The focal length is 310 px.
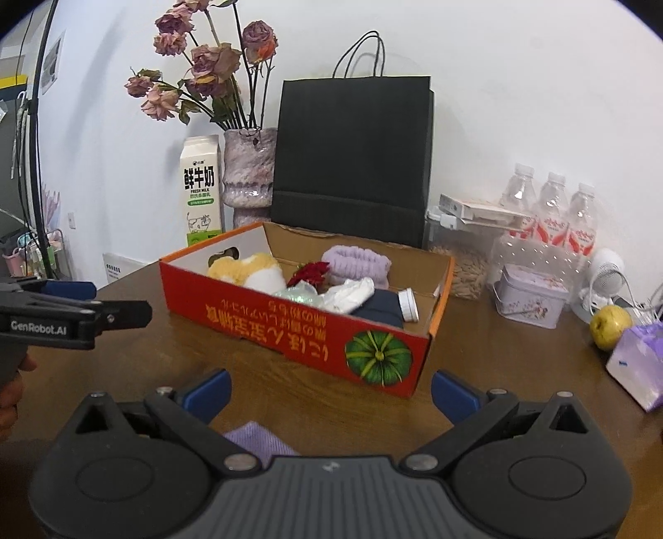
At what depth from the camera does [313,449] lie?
21.1cm

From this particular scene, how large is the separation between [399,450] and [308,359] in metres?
0.123

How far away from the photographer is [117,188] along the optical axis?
84.5 cm

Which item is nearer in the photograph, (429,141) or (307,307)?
(307,307)

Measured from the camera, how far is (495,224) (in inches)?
14.05

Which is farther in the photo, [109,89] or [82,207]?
[82,207]

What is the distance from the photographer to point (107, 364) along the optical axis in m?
0.265

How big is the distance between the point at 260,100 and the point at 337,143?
25.5 centimetres

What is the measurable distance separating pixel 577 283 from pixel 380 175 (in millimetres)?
388

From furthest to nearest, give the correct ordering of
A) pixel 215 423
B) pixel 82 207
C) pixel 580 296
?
pixel 82 207 > pixel 580 296 > pixel 215 423

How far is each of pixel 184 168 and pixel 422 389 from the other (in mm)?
525

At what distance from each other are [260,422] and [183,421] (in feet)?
0.582

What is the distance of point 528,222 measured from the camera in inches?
16.20

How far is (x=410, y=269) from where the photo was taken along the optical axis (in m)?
0.441

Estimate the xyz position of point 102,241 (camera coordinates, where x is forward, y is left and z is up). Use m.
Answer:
(1.010, 0.967, 0.242)

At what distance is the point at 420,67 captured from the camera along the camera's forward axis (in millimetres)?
413

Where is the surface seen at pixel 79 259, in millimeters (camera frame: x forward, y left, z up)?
(1179, 1306, 204)

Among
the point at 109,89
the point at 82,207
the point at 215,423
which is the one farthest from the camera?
the point at 82,207

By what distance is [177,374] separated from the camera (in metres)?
0.270

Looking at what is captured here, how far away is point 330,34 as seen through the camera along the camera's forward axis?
0.435 meters

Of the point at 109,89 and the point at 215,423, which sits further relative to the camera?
the point at 109,89

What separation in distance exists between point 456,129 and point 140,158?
34.61 inches

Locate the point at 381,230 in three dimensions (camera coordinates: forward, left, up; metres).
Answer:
(0.452, -0.073, 0.103)
